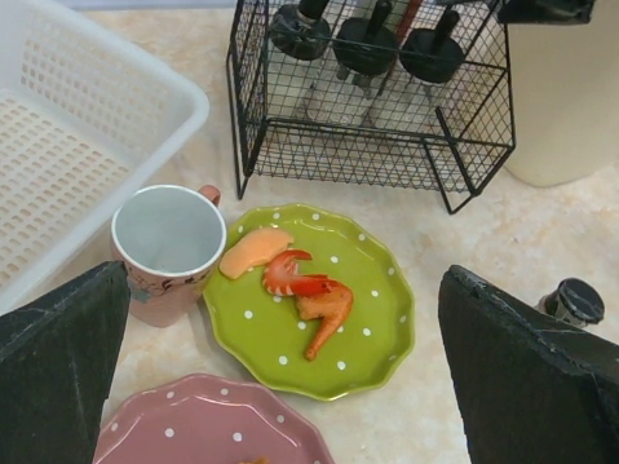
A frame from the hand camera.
<question>What sign is the pink plate @ (206, 423)'s horizontal offset from centre if rightward counts as positive, positive or negative?
Options: positive | negative</question>
<answer>negative</answer>
<question>Copying the photo's arrangement of the mug and the black cap @ (366, 45) onto a shelf, which side would the black cap @ (366, 45) occupy, left or right?
Options: right | left</question>
<answer>right</answer>
<question>Suppose the photo is turned upside down. Does the bottle @ (301, 31) end up nearer the bottom than the mug?
Options: no | yes</question>
<answer>yes</answer>
<question>Treated as a south-up map, would the black cap @ (366, 45) lie to the south of the mug?
Options: yes | no</question>
<answer>yes</answer>
<question>Suppose the image were accidentally flipped left-to-right. On which side of centre would the pink plate @ (206, 423) then be, left or right?
Options: left | right</question>
<answer>right</answer>
<question>Suppose the picture is shown in a mirror. Does the mug then appear on the left?
Options: no | yes</question>
<answer>no</answer>
